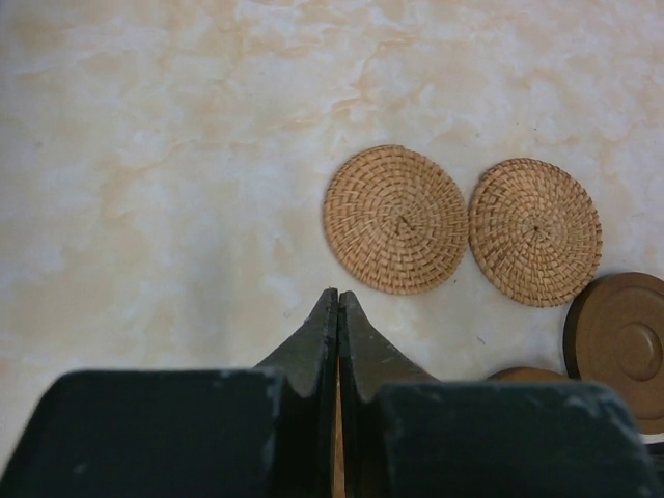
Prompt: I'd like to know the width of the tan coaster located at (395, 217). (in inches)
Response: 3.9 in.

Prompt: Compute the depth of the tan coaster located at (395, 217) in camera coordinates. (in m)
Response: 0.262 m.

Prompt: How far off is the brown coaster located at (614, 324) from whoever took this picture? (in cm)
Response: 27.9 cm.

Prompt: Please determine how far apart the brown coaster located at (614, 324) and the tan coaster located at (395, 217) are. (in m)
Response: 0.173 m.

